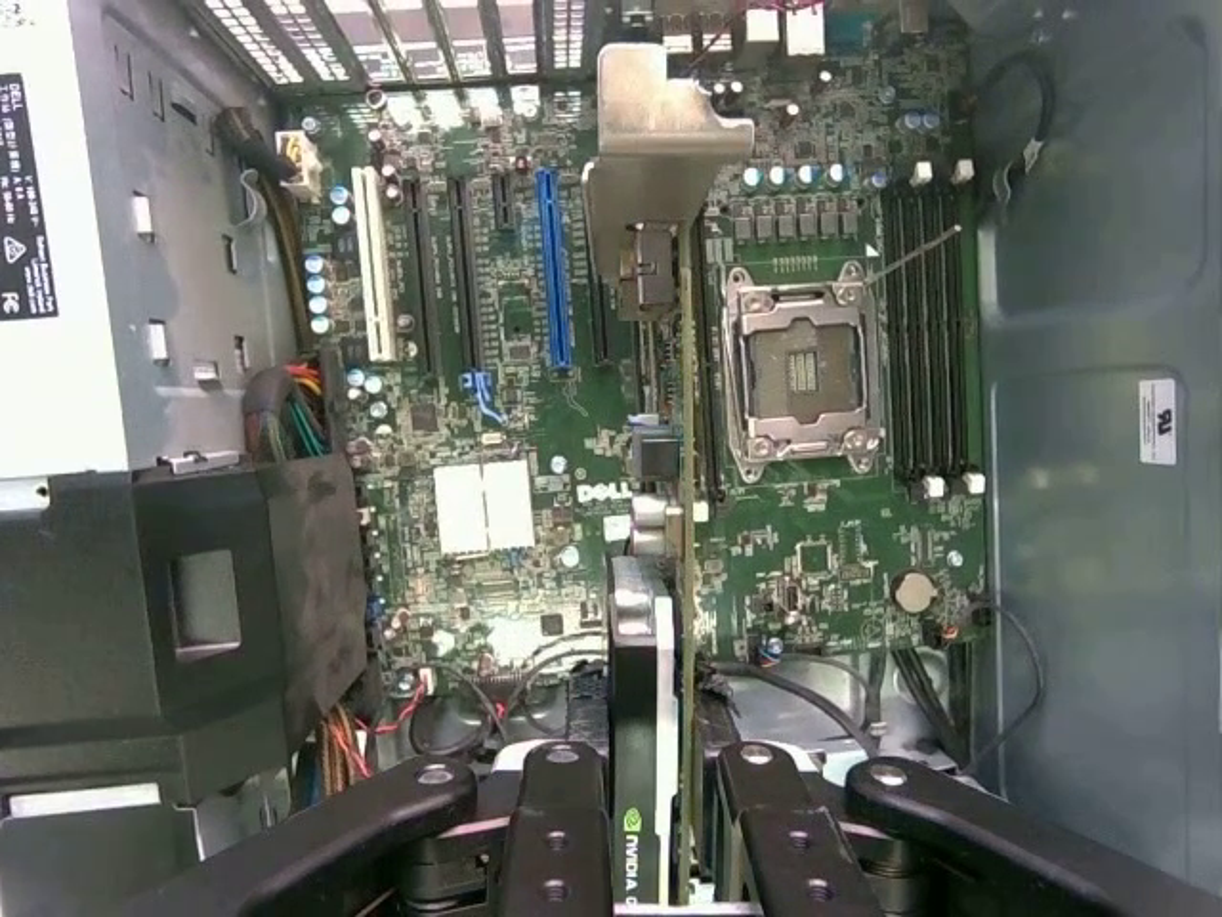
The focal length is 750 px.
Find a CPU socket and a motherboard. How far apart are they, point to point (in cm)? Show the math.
CPU socket: pixel (799, 344), depth ≈ 36.2 cm
Motherboard: pixel (503, 383), depth ≈ 35.7 cm
Gap in the image plane ≈ 14.3 cm
Depth gap = 36.2 - 35.7 = 0.5 cm
Distance = √(gap in the image plane² + depth gap²) = √(14.3² + 0.5²) = 14.3 cm
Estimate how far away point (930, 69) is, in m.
0.358
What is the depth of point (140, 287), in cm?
22.4
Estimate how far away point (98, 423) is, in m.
0.207
